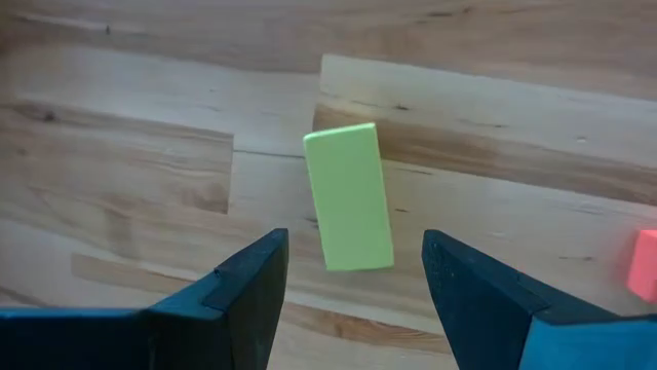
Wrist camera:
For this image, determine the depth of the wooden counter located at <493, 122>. Somewhere near 15.2 cm.
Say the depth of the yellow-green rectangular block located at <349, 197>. The yellow-green rectangular block located at <349, 197> sits about 14.2 cm away.
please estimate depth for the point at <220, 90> It's roughly 16.8 cm from the lens.
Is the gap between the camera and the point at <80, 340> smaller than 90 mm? yes
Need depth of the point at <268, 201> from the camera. Its depth is about 17.8 cm.
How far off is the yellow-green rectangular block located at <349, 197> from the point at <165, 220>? Looks like 11.5 cm.
